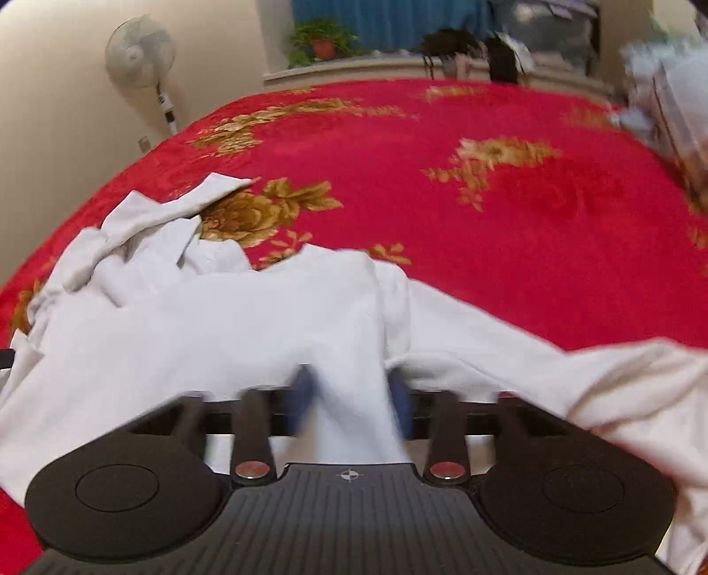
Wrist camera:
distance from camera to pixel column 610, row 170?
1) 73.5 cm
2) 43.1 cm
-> 2)
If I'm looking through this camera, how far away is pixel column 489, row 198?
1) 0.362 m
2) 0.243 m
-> 1)
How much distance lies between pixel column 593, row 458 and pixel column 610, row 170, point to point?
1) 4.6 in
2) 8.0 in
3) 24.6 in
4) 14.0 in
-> 3)
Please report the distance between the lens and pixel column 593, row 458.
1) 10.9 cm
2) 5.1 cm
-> 2)
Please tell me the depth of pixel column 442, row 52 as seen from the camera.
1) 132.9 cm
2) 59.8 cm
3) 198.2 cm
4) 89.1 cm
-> 1)
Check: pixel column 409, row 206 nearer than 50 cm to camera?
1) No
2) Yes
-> 2)
